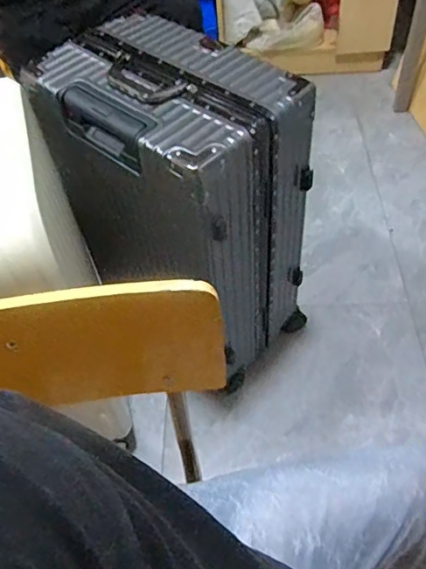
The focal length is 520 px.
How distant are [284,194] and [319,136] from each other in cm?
87.8

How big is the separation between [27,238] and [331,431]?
29.44 inches

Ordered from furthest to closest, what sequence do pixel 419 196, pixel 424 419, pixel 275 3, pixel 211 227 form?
pixel 275 3, pixel 419 196, pixel 424 419, pixel 211 227

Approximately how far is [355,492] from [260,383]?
0.567 meters

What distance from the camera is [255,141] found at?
2.298ft

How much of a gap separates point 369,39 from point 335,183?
23.97 inches

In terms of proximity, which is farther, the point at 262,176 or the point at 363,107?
the point at 363,107

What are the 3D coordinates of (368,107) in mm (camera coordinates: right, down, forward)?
(511, -581, 1714)

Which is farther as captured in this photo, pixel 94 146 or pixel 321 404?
pixel 321 404

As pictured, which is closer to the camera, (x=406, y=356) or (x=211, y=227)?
(x=211, y=227)

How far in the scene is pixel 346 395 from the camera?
110.9cm

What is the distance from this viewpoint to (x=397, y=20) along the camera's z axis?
5.614 ft

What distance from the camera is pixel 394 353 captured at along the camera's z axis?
1.167m

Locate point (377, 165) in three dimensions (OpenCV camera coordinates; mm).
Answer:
(487, -353, 1542)

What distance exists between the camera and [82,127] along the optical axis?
0.798 meters

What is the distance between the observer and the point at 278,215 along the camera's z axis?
0.862m

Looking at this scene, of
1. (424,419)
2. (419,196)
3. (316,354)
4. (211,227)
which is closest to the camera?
(211,227)

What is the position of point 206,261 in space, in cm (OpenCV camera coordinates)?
(-0.9, -3.4, 77.5)

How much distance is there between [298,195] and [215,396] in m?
0.481

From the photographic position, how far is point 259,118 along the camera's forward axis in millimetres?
712

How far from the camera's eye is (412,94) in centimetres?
161.4

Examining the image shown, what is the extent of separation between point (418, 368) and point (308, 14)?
1.204 metres

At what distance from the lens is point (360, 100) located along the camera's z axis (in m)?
1.736
